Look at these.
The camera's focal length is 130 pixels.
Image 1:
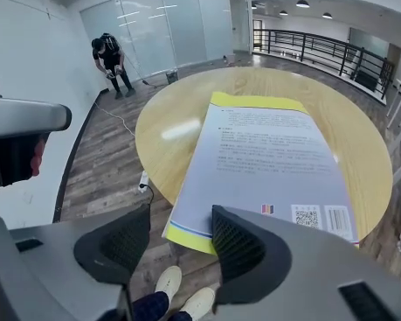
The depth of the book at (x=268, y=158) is 149 millimeters.
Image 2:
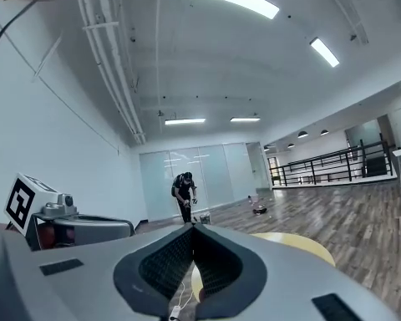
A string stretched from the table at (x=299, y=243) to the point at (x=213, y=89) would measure 4179 millimeters.
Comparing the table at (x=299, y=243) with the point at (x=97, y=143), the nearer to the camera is the table at (x=299, y=243).
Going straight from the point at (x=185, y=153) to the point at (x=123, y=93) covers 3010 millimeters.
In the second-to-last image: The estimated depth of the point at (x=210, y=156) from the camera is 161 millimeters.
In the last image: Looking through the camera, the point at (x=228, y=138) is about 5233 millimeters away.
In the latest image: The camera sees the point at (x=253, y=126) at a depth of 5822 millimeters.
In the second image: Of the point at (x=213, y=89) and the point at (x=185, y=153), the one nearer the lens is the point at (x=213, y=89).
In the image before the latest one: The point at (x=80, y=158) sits 1238 millimeters from the camera.
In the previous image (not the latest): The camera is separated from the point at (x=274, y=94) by 285 millimeters.
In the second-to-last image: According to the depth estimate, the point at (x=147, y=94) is 2287 millimeters from the camera.
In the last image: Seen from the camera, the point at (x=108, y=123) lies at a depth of 2283 millimeters.
